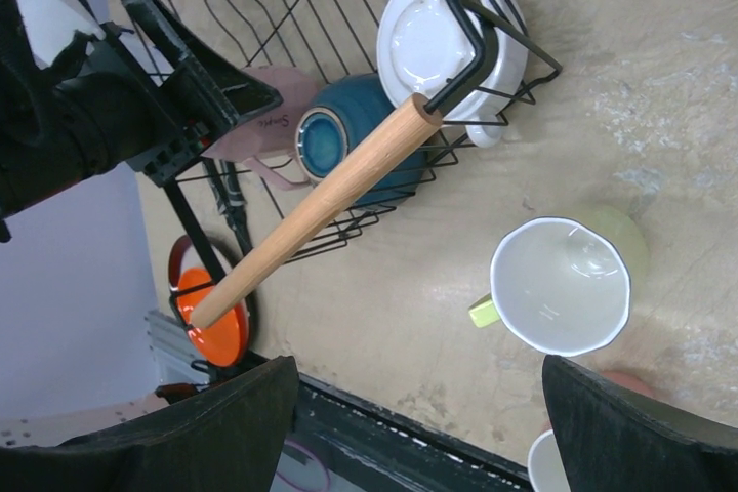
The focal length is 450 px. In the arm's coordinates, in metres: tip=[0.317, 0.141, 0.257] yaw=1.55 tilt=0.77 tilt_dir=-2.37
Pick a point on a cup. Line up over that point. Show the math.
Cup: pixel (570, 260)
Spot straight below the gripper: (595, 238)
Offset right in the picture ≈ -0.018 m
Offset up in the picture ≈ -0.020 m
Picture right, in the arm's axes = (cos(yaw), sin(yaw)) = (cos(1.55), sin(1.55)) = (0.021, 1.000)
Picture up, in the arm's axes = (-sin(yaw), cos(yaw)) = (-1.000, 0.021)
Move = offset right × picture right + offset up × picture up = -0.018 × (0.021, 1.000) + (-0.020) × (-1.000, 0.021) = (0.020, -0.018) m
New position = tip + move = (0.317, 0.141) + (0.020, -0.018) = (0.337, 0.123) m
Distance to move = √(0.020² + (-0.018)²) = 0.027 m
Lined up already (within 0.02 m)? 0.027 ≥ 0.02, so no
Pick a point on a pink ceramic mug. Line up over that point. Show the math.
Pink ceramic mug: pixel (259, 138)
Spot straight below the gripper: (595, 238)
Offset right in the picture ≈ -0.269 m
Offset up in the picture ≈ 0.077 m
Picture right, in the arm's axes = (cos(yaw), sin(yaw)) = (cos(1.55), sin(1.55)) = (0.021, 1.000)
Picture up, in the arm's axes = (-sin(yaw), cos(yaw)) = (-1.000, 0.021)
Move = offset right × picture right + offset up × picture up = -0.269 × (0.021, 1.000) + 0.077 × (-1.000, 0.021) = (-0.083, -0.267) m
New position = tip + move = (0.317, 0.141) + (-0.083, -0.267) = (0.234, -0.126) m
Distance to move = √((-0.083)² + (-0.267)²) = 0.280 m
Lined up already (within 0.02 m)? 0.280 ≥ 0.02, so no
